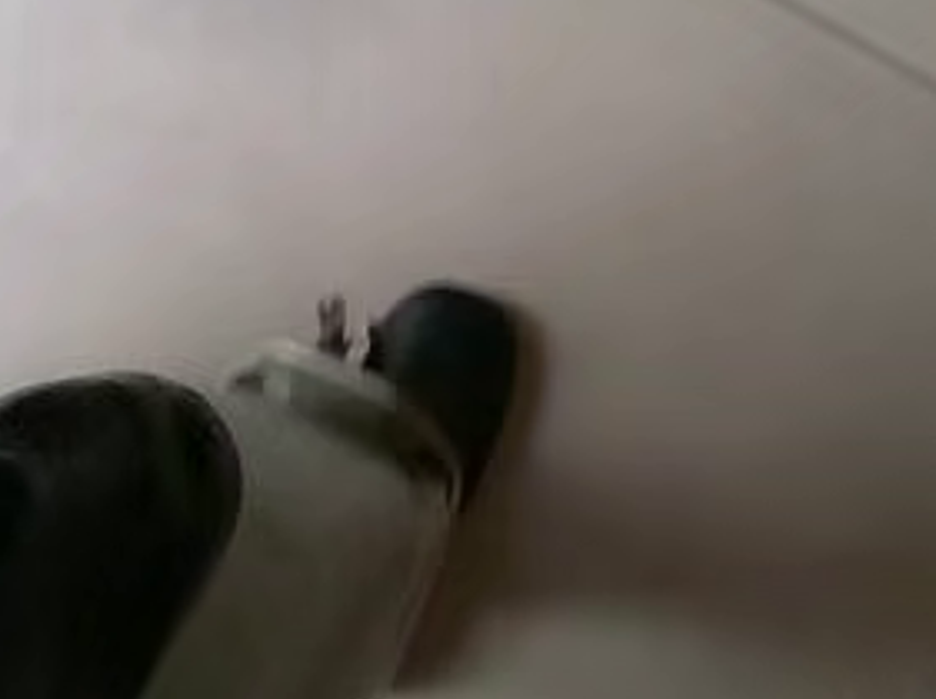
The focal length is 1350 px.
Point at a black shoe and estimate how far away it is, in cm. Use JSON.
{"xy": [448, 341], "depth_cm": 60.9}
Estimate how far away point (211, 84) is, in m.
0.620
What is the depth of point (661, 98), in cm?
63.0
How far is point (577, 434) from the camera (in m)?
0.632
